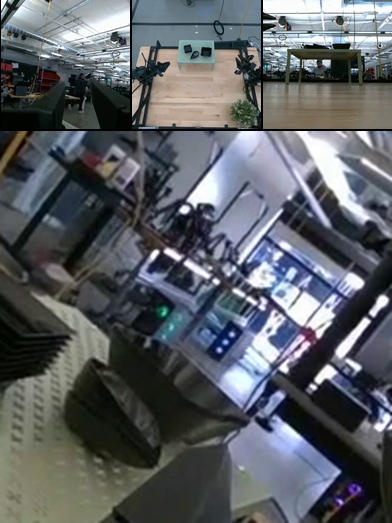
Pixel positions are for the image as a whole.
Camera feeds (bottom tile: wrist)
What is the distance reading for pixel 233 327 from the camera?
4.48m

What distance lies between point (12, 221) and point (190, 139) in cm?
143.5

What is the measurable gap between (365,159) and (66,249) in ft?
7.17

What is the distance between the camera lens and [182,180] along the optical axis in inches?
183.92

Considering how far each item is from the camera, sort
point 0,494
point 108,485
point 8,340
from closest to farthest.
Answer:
point 0,494, point 8,340, point 108,485

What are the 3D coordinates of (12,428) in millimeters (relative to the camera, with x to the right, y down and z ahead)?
(-80, 45, 283)

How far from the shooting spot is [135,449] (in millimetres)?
332

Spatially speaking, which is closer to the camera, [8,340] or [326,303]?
[8,340]

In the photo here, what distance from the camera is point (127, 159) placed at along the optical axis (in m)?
4.14

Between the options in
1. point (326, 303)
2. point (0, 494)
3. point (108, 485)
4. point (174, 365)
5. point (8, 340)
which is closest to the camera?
point (0, 494)

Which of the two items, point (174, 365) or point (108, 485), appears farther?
point (174, 365)

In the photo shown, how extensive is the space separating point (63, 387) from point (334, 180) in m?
4.64

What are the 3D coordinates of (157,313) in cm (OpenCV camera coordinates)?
(-25.7, -9.1, 436.4)

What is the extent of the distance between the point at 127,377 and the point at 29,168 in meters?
4.13

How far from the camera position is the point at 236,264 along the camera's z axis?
4547mm

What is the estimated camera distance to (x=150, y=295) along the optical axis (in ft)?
14.34

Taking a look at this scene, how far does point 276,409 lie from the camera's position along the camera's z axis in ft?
4.43

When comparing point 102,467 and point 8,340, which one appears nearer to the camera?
point 8,340

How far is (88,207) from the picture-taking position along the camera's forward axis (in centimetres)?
417.7

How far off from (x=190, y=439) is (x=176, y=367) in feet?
0.20

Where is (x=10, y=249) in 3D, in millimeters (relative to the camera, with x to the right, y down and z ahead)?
(-1180, -499, 4163)

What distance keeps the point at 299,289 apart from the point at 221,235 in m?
0.69

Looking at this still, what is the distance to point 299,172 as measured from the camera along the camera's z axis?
15.503 ft
